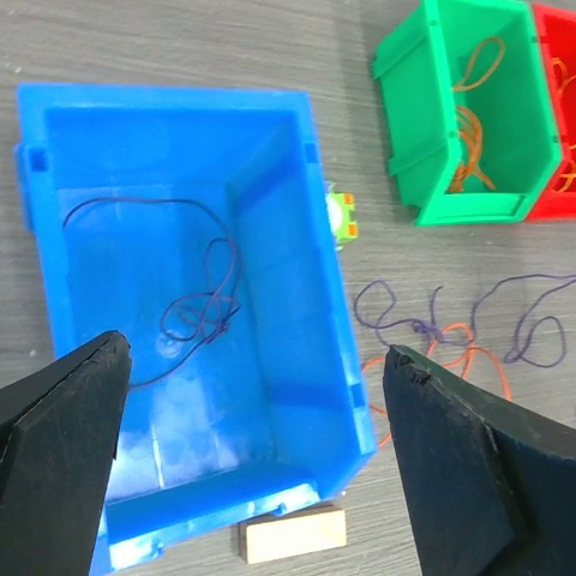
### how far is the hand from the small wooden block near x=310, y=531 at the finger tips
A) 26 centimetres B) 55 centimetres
A

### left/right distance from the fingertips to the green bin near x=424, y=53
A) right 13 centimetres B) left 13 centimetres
A

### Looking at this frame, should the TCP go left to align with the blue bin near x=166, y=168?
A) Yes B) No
A

